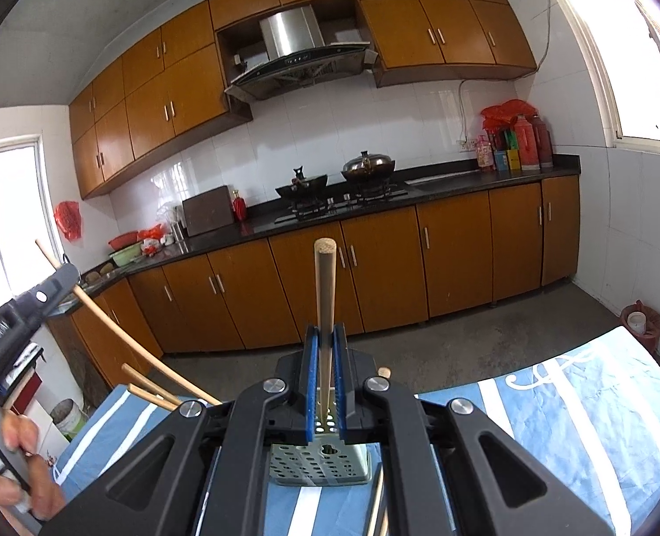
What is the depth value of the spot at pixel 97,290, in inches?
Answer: Roughly 47.9 inches from the viewpoint.
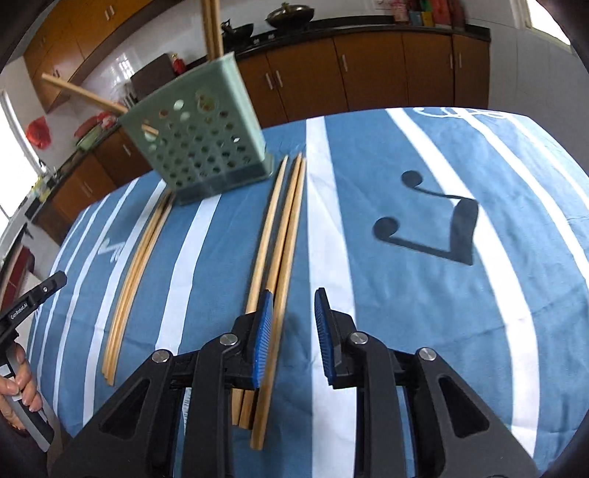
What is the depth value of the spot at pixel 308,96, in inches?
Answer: Roughly 43.7 inches from the viewpoint.
